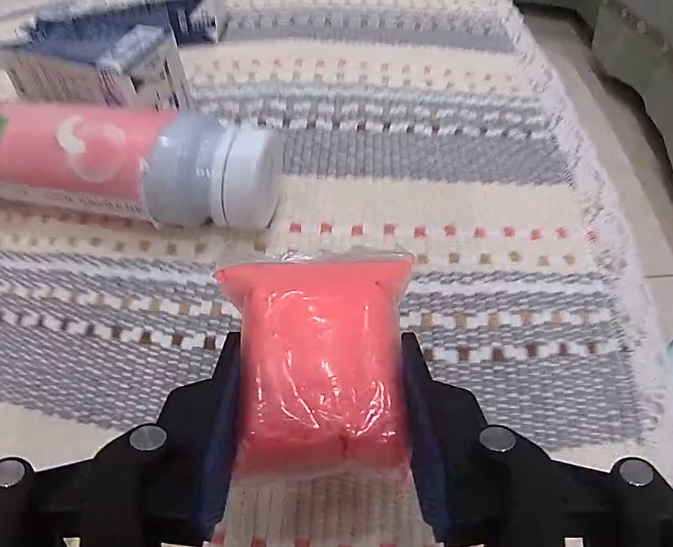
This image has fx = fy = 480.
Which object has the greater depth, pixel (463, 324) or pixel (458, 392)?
pixel (463, 324)
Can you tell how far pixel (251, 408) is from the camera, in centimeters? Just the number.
10.1
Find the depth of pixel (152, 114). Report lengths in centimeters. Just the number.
16.9
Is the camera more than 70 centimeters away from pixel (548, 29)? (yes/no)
yes
